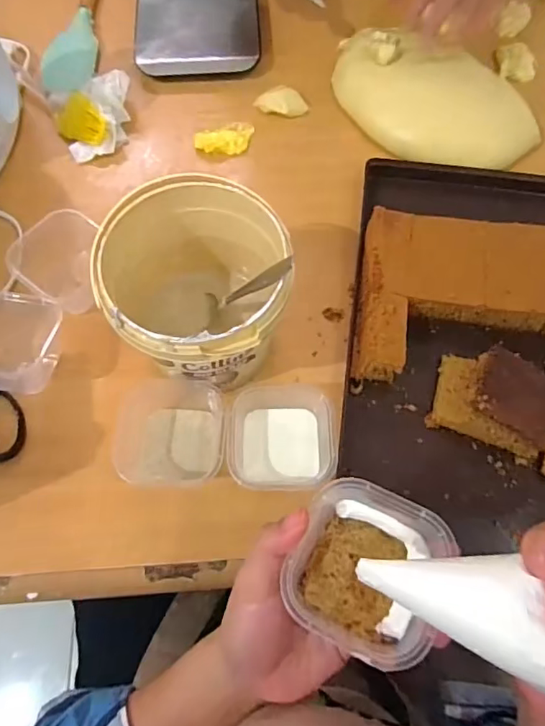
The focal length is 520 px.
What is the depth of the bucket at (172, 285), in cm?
39.6
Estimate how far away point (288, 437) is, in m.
0.38
